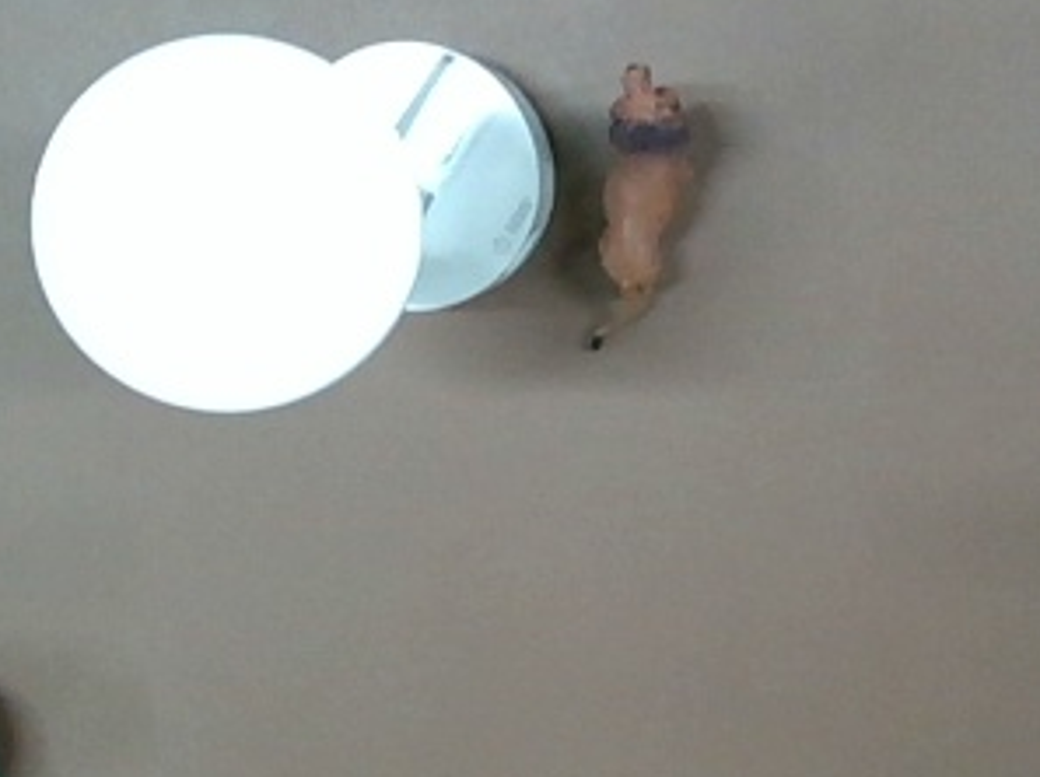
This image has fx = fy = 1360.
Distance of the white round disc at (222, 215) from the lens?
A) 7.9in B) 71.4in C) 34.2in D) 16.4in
D) 16.4in

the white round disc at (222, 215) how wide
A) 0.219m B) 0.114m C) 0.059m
B) 0.114m

